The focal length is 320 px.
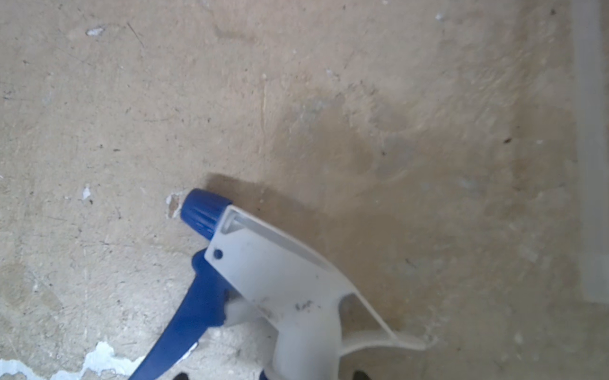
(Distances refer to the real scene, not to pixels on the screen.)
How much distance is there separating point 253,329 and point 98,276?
0.225ft

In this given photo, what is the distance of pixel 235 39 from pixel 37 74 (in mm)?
84

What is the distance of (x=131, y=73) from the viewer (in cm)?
12.0

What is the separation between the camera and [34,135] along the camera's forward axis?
0.122 meters

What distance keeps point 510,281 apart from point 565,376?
0.036 metres

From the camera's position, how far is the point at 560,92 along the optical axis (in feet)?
0.382

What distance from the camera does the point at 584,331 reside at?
4.64 inches

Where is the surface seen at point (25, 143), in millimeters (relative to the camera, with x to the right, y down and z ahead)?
(-118, -18, 122)

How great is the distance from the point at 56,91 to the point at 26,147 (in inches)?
1.02

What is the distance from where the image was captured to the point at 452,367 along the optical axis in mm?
119

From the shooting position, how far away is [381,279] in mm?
119

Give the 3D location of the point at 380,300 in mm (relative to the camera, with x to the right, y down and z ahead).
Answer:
(27, 39, 119)

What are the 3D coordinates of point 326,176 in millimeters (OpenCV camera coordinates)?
(7, -4, 119)

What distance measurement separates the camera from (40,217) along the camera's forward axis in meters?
0.123

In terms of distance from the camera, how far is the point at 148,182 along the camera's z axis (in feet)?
0.397

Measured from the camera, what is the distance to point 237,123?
12.0 centimetres

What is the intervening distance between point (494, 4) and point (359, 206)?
0.075 m

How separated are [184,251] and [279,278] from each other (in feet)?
0.151
